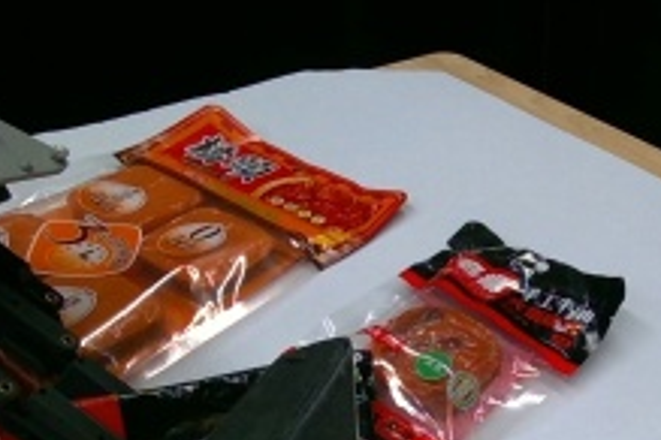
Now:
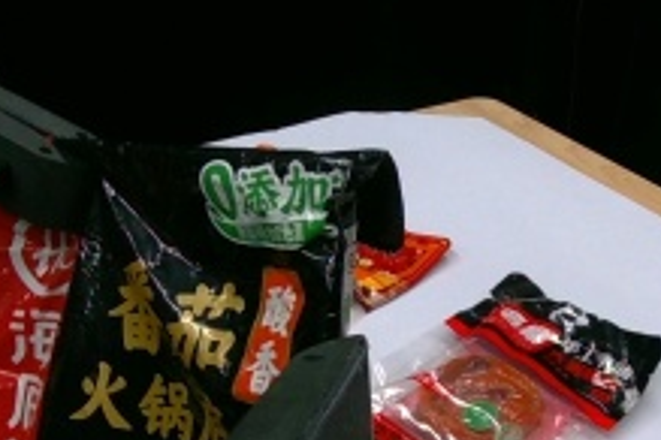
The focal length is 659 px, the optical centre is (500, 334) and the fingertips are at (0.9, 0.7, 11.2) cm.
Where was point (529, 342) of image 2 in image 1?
[487, 290]
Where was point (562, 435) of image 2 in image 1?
[520, 382]
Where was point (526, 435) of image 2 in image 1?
[482, 384]
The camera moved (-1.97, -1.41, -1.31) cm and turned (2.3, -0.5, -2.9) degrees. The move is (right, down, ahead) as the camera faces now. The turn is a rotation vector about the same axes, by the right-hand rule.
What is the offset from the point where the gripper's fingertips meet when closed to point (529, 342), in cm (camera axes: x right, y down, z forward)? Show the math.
Match in image 1: (487, 290)
Lens distortion: small
Corrected for the turn = (487, 290) rotated by (-2.3, 0.5, 2.9) degrees = (494, 316)
Disparity in x = 494 - 529 = -35 px
Pixels from centre = 494 - 500 = -6 px
Depth = (focal length * move right - pixels from centre * move ahead) / disparity = (659 * (-1.97) - (-6) * (-1.31)) / (-35) = (-1298.23 - 7.86) / (-35) = -1306.09 / (-35) = 37.3 cm
Right of the camera = (x - centre x) * depth / focal length = (529 - 500) * 37.3 / 659 = 1.6 cm
Down from the camera = (y - centre y) * depth / focal length = (342 - 334) * 37.3 / 659 = 0.5 cm
From the fingertips = (right, down, depth) - fingertips = (1.6, 0.5, 37.3) - (0.9, 0.7, 11.2) = (0.7, -0.2, 26.1) cm
Would closing now pinch that exact spot? no
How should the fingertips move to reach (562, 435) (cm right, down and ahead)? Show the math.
Match in image 1: (520, 382)
Lens distortion: small
Corrected for the turn = (520, 382) rotated by (-2.3, 0.5, 2.9) degrees = (523, 410)
Disparity in x = 523 - 562 = -39 px
Pixels from centre = 523 - 500 = 23 px
Depth = (focal length * move right - pixels from centre * move ahead) / disparity = (659 * (-1.97) - 23 * (-1.31)) / (-39) = (-1298.23 - (-30.13)) / (-39) = -1268.1 / (-39) = 32.5 cm
Right of the camera = (x - centre x) * depth / focal length = (562 - 500) * 32.5 / 659 = 3.1 cm
Down from the camera = (y - centre y) * depth / focal length = (435 - 334) * 32.5 / 659 = 5.0 cm
From the fingertips = (right, down, depth) - fingertips = (3.1, 5.0, 32.5) - (0.9, 0.7, 11.2) = (2.2, 4.3, 21.3) cm
Would closing now pinch that exact spot? no
